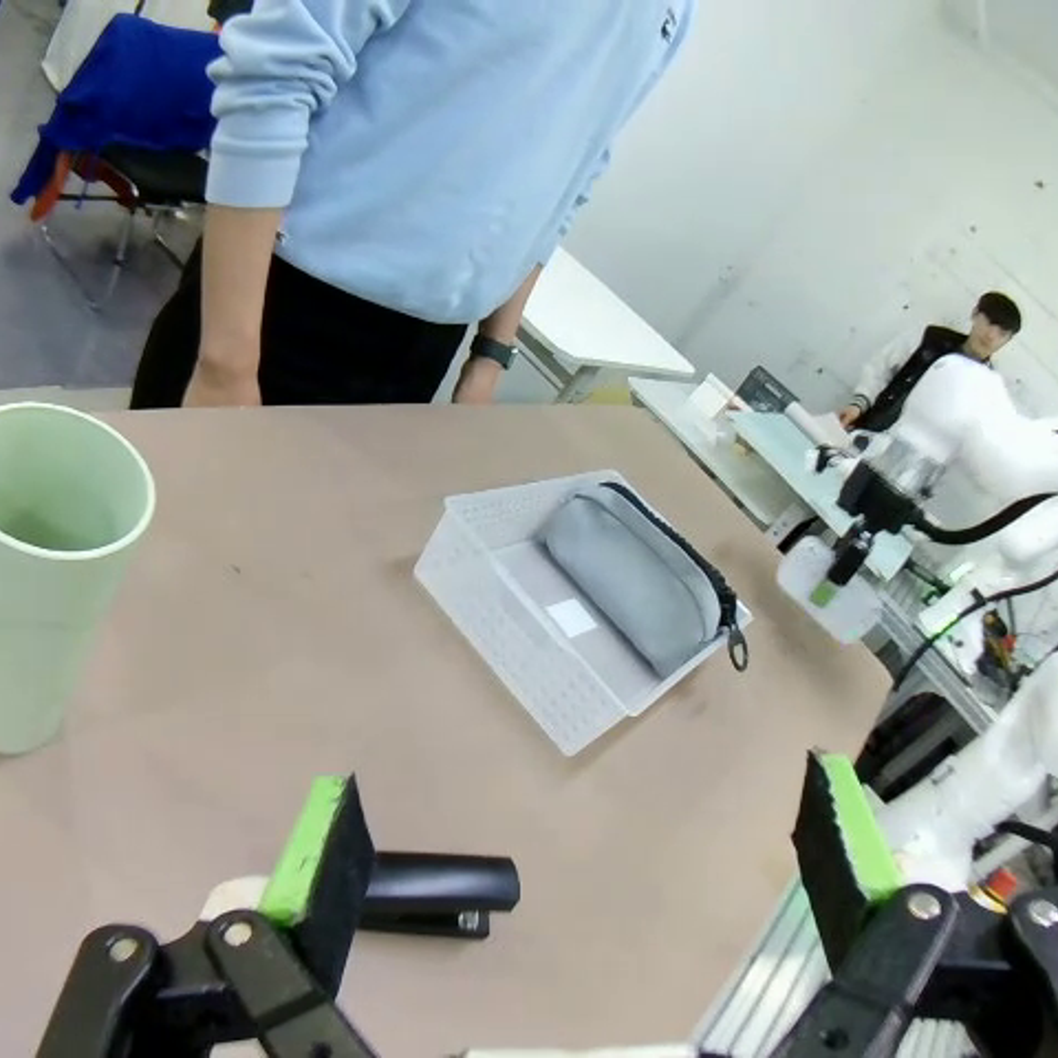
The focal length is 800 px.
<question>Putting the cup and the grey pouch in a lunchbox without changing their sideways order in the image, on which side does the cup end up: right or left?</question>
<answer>left</answer>
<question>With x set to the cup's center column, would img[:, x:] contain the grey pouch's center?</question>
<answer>yes</answer>
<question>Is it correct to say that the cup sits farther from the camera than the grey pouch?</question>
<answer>no</answer>
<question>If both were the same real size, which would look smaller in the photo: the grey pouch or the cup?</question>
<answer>the grey pouch</answer>
